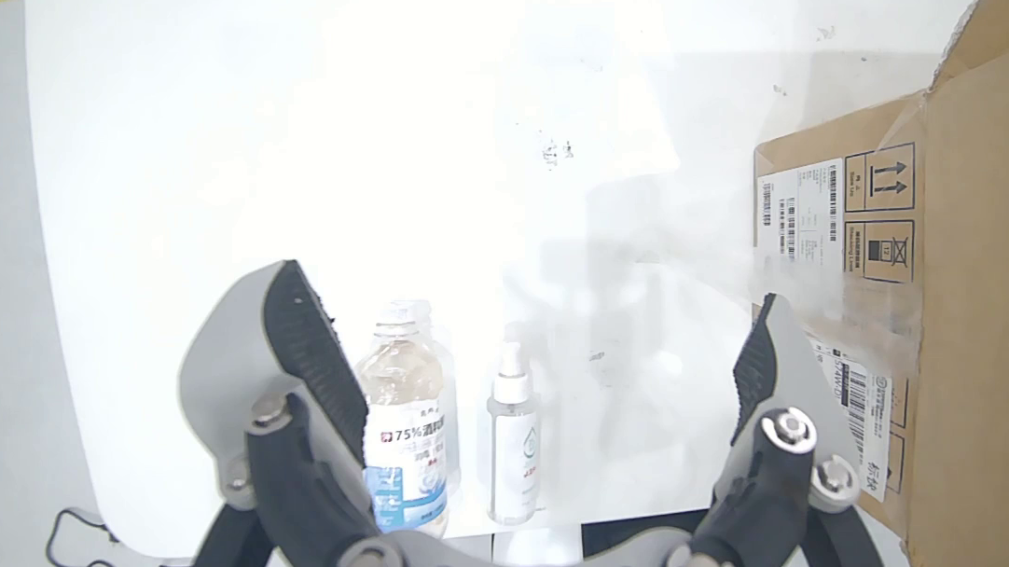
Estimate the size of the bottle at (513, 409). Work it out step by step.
Physical size: about 14.0 cm
Edges: (513, 342), (514, 524)
Apparent size = sqrt((514 - 513)^2 + (524 - 342)^2) = 182 px
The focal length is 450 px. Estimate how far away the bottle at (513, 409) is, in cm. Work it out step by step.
Distance = focal length * physical size / apparent size = 450 * 14.0 / 182 = 34.6 cm
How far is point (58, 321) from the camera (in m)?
0.330
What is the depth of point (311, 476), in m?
0.076
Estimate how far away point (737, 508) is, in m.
0.071
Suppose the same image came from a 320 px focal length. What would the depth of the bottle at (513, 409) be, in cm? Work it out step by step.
Distance = focal length * physical size / apparent size = 320 * 14.0 / 182 = 24.6 cm
